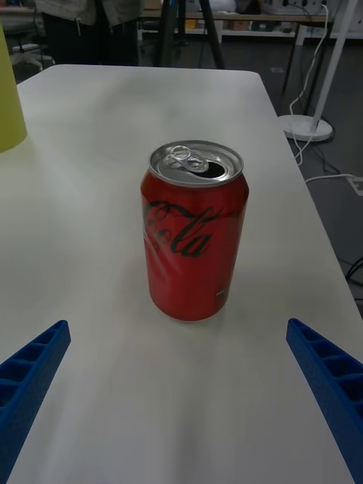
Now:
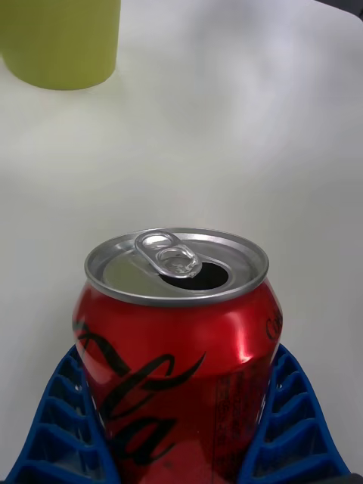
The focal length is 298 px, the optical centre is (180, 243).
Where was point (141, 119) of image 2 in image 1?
[46, 165]
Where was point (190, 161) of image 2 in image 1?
[93, 185]
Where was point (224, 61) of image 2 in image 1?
[132, 115]
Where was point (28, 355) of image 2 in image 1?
out of view
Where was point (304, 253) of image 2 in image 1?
hidden
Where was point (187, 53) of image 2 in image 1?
[96, 116]
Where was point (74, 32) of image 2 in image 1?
out of view
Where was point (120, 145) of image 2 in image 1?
[21, 187]
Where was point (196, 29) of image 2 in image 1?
[106, 101]
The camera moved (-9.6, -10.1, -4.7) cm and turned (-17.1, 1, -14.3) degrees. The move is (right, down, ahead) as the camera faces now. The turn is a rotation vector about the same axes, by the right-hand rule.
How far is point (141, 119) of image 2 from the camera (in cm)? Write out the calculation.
Match in image 1: (46, 165)
Lens distortion: small
Without the rotation = (46, 165) rotated by (17.1, -1, 14.3) degrees = (58, 19)
Shift in y = 19 - 119 = -100 px
Pixels from centre = 19 - 243 = -224 px
Depth = (focal length · move down - pixels from centre · move ahead) / shift = (298 · (-10.1) - (-224) · (-4.7)) / (-100) = (-3009.8 - 1052.8) / (-100) = -4062.6 / (-100) = 40.6 cm
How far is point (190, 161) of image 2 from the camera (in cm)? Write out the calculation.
Match in image 1: (93, 185)
Lens distortion: small
Without the rotation = (93, 185) rotated by (17.1, -1, 14.3) degrees = (107, 60)
Shift in y = 60 - 161 = -101 px
Pixels from centre = 60 - 243 = -183 px
Depth = (focal length · move down - pixels from centre · move ahead) / shift = (298 · (-10.1) - (-183) · (-4.7)) / (-101) = (-3009.8 - 860.1) / (-101) = -3869.9 / (-101) = 38.3 cm
